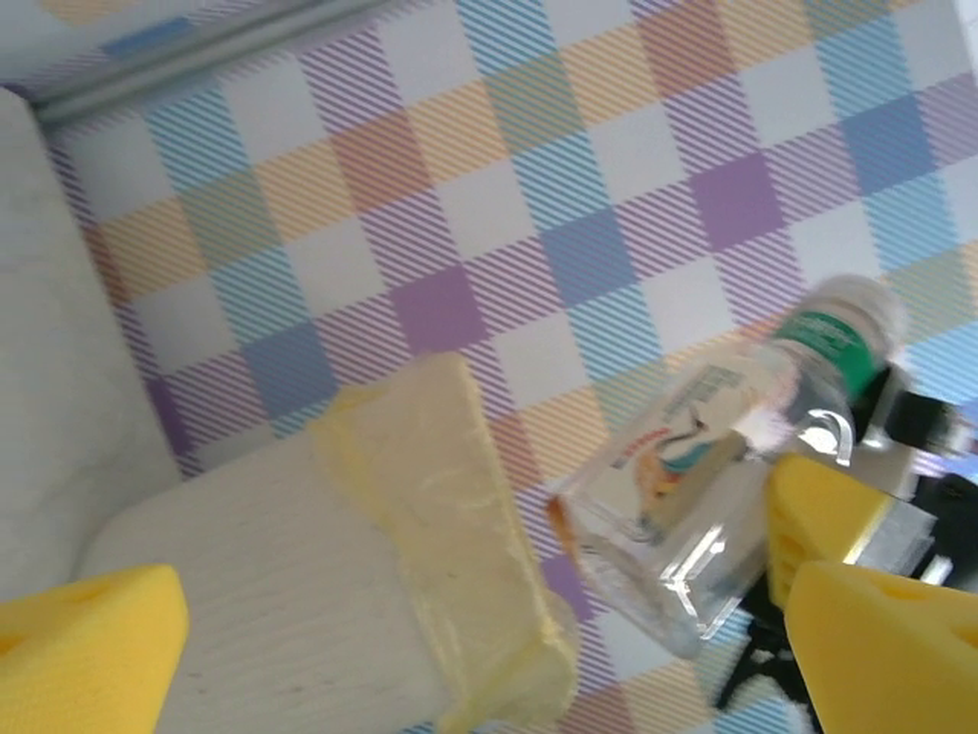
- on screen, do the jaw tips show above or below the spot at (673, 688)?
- In the picture, the jaw tips are above the spot at (673, 688).
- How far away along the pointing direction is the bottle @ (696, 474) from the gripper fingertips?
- The bottle @ (696, 474) lies ahead of the gripper tips, along the gripper axis, by 0.097 meters.
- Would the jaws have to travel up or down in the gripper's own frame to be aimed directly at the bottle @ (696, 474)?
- In the tool frame, the vertical direction toward the bottle @ (696, 474) is down.
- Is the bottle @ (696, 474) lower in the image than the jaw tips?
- No.
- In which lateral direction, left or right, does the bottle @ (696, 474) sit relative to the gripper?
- The side of the gripper that the bottle @ (696, 474) is on is the right.
